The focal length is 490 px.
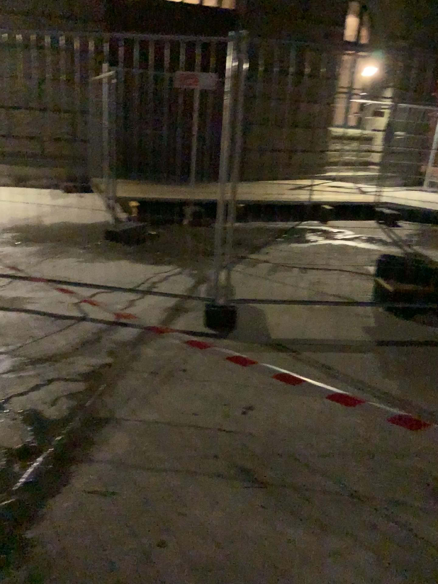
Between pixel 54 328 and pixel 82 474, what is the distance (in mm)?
1515

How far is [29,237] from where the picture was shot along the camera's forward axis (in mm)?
3789

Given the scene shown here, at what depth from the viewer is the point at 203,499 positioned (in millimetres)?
1870

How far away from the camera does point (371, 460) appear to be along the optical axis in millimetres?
2164

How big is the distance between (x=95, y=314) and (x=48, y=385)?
41.0 inches

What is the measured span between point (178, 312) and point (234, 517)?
2.05m

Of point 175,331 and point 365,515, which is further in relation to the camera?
point 175,331

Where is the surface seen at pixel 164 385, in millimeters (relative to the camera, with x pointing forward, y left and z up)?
(2689, 299, -554)

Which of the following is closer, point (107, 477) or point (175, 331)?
point (107, 477)

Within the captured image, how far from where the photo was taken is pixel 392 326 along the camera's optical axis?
365cm

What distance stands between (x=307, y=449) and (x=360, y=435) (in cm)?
31

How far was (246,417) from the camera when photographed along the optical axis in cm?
244

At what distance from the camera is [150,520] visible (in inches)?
69.1

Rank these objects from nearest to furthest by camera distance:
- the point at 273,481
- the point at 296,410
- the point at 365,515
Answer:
the point at 365,515 → the point at 273,481 → the point at 296,410

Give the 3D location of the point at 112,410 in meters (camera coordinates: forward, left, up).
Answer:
(2.43, 0.53, -0.63)

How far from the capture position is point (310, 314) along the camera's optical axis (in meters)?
3.76

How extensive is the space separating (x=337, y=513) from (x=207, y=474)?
1.75ft

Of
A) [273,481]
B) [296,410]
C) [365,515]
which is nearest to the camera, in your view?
[365,515]

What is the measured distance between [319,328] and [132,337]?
4.46 ft

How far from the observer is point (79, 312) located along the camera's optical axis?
11.8 ft

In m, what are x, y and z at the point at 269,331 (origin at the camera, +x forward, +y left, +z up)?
(3.53, -0.37, -0.33)

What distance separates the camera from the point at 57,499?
6.00 feet

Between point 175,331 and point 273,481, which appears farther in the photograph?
point 175,331
